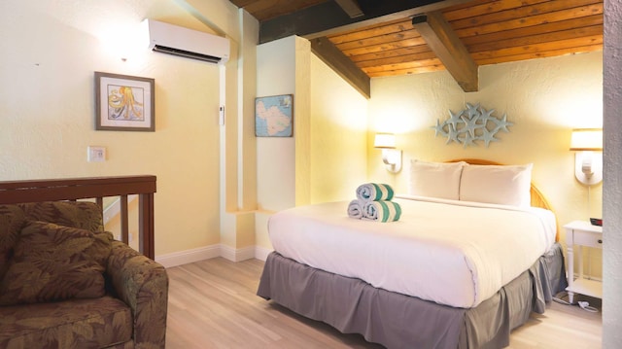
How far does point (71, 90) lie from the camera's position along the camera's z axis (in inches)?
137

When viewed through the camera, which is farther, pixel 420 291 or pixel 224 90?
pixel 224 90

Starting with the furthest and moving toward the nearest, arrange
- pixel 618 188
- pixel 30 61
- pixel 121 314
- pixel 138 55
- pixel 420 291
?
pixel 138 55
pixel 30 61
pixel 420 291
pixel 121 314
pixel 618 188

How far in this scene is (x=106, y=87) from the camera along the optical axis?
3.64m

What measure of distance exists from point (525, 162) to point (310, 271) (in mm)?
2437

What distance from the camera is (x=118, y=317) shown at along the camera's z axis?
181 centimetres

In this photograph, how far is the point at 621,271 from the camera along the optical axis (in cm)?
155

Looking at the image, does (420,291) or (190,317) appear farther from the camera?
(190,317)

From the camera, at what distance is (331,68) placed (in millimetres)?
4781

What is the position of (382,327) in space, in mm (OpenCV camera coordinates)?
(407, 870, 2408)

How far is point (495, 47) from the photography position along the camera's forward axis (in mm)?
3879

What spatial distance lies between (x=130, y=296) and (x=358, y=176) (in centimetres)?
371

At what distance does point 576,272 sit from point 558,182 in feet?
2.60

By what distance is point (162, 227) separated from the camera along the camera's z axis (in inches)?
161

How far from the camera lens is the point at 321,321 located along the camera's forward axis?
282cm

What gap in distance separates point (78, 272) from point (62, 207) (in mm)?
492

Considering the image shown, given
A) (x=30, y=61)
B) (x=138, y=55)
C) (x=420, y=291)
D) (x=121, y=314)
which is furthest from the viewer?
(x=138, y=55)

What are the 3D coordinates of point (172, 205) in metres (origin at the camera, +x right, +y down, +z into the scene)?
(-1.36, 0.31, 4.14)

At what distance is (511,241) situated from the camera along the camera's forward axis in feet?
8.49

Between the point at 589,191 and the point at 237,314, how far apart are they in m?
3.05

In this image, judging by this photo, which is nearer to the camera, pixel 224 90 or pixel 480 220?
pixel 480 220

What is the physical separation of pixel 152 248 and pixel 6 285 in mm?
865

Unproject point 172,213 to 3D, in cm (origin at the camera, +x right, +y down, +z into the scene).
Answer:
(-136, 38, 415)
